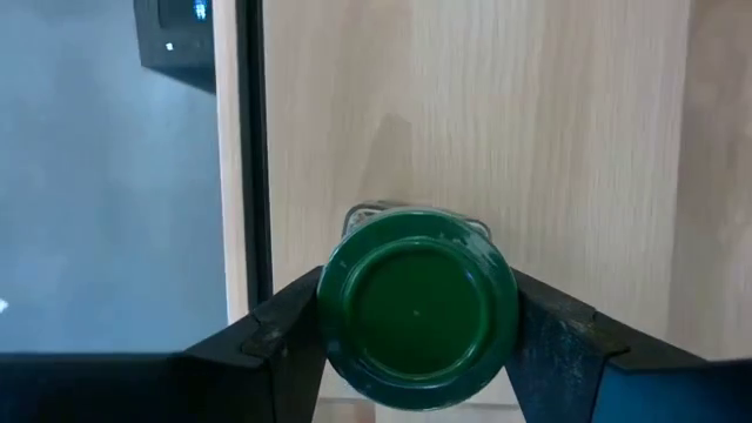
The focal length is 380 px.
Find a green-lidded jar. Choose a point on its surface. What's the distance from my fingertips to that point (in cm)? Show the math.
Where the fingertips would meet: pixel (413, 281), depth ≈ 11.0 cm
Green-lidded jar: pixel (418, 287), depth ≈ 7.9 cm
Ahead = object depth − fingertip depth = 7.9 − 11.0 = -3.1 cm
Right of the fingertips ≈ -0.2 cm
Down from the fingertips ≈ -0.4 cm
Distance = √(ahead² + right² + down²) = √((-3.1)² + (-0.2)² + (-0.4)²) = 3.1 cm
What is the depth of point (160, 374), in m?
0.04
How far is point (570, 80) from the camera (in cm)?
17.0
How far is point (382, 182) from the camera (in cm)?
17.9
